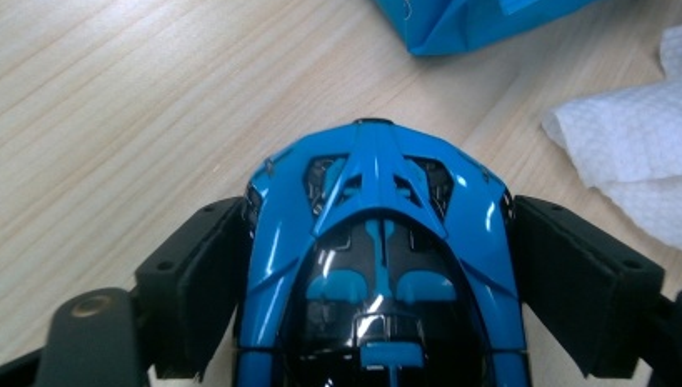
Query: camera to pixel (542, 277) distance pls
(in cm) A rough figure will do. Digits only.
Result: 8
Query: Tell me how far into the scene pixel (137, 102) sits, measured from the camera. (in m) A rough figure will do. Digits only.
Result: 0.12
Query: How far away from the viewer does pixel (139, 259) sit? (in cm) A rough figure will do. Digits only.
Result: 11
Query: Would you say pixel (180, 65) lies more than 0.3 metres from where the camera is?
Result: no
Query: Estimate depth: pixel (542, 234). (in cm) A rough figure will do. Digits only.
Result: 8
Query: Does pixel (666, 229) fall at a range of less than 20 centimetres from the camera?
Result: yes
